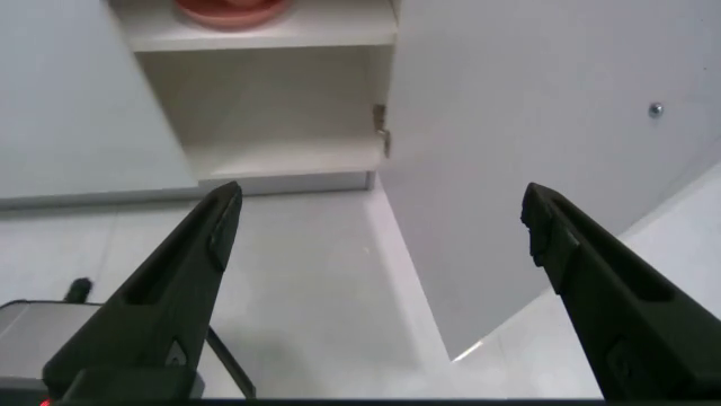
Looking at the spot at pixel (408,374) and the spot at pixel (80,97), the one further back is the spot at pixel (408,374).
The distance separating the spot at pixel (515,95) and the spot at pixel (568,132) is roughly 2.6 inches.
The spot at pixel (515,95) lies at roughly 12.2 inches from the camera.
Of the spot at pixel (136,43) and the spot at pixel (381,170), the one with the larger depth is the spot at pixel (381,170).
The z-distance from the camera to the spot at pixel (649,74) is 7.9 inches.
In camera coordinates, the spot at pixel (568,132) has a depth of 10.4 inches.
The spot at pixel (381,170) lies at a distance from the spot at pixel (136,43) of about 18.2 inches.
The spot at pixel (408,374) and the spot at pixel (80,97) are 27.5 inches apart.
